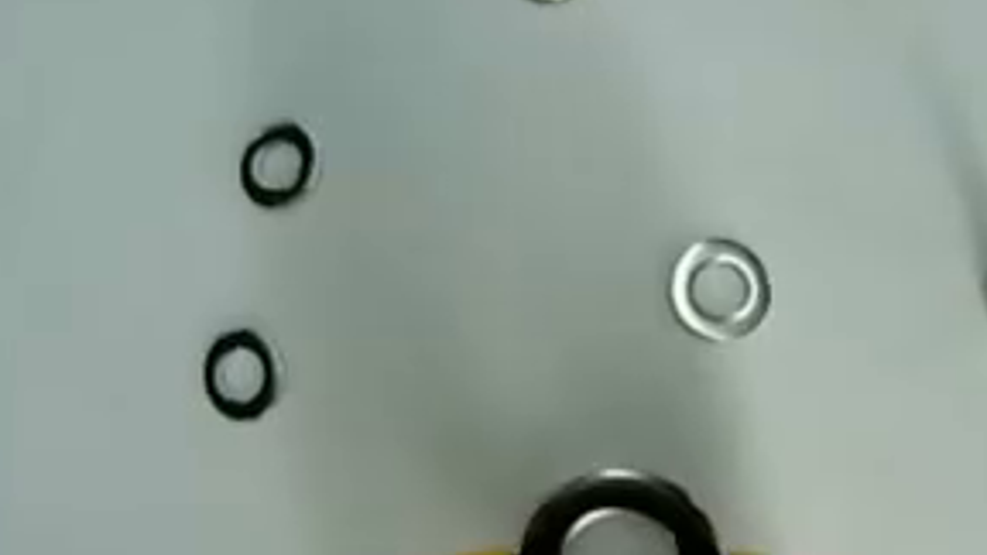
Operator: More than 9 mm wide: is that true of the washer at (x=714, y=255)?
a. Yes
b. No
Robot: a.
